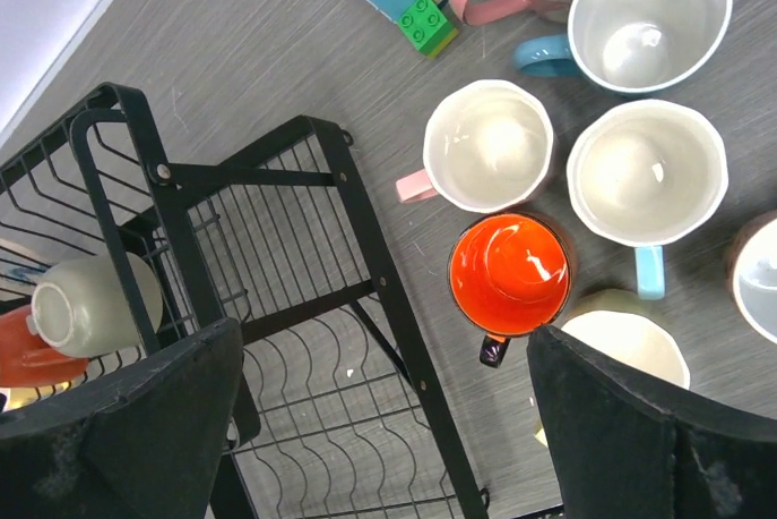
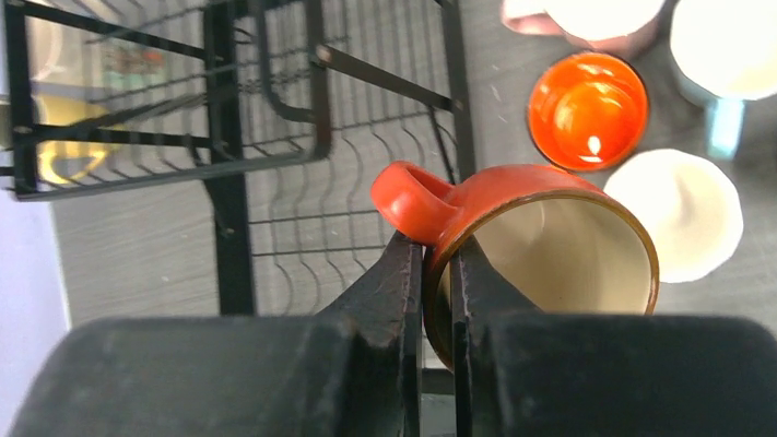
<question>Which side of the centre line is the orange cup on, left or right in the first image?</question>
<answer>Right</answer>
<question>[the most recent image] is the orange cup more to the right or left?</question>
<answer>Right</answer>
